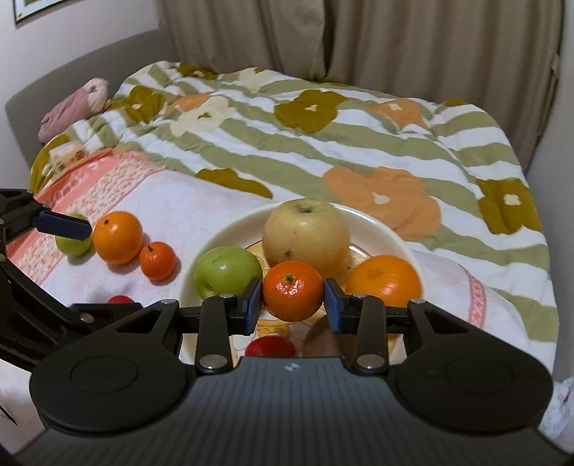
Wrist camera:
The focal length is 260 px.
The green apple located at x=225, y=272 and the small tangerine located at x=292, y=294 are 0.077 metres apart.
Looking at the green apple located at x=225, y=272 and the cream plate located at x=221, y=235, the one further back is the cream plate.
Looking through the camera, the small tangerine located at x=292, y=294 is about 0.127 metres away.
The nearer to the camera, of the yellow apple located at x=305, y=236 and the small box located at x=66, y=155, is the yellow apple.
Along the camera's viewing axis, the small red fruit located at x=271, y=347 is 0.166 metres out.
